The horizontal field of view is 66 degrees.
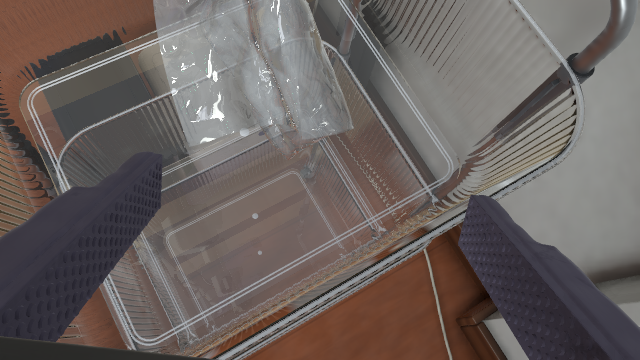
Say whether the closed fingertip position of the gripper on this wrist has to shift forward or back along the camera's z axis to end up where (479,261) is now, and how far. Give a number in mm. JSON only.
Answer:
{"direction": "back", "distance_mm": 19}

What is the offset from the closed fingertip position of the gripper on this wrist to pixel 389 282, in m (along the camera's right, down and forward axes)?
(0.145, 0.202, 0.800)

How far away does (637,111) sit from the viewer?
51.3 cm

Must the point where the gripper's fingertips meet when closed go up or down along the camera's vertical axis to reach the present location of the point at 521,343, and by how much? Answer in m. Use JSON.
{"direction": "down", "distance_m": 0.041}

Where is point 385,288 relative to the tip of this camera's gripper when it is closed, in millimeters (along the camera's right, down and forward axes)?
(136, 214, 796)

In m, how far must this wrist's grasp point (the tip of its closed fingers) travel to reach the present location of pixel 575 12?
0.460

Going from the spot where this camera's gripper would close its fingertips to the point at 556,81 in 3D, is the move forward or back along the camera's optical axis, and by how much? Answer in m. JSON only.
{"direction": "forward", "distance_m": 0.109}

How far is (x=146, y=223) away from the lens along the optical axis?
0.614 ft

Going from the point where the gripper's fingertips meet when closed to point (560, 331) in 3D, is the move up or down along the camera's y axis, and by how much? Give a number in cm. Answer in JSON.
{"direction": "down", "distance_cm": 3.2}

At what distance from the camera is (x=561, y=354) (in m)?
0.128

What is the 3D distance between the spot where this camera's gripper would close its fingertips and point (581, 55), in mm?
206

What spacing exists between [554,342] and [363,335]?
2.883 feet

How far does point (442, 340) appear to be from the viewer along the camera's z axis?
3.219 feet

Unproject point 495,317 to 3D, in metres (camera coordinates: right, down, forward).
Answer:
(0.314, 0.246, 0.875)

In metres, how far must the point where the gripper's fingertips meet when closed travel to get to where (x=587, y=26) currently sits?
0.456

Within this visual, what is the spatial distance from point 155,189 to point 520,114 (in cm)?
27.1

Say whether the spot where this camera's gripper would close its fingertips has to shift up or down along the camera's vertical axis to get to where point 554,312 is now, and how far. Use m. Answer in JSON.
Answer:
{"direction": "down", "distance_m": 0.028}

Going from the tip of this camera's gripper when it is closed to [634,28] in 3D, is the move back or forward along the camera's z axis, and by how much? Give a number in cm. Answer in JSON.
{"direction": "forward", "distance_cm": 26.6}

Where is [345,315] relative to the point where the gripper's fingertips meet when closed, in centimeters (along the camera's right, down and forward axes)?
(5.3, 26.2, 77.1)

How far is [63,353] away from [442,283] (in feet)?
3.308
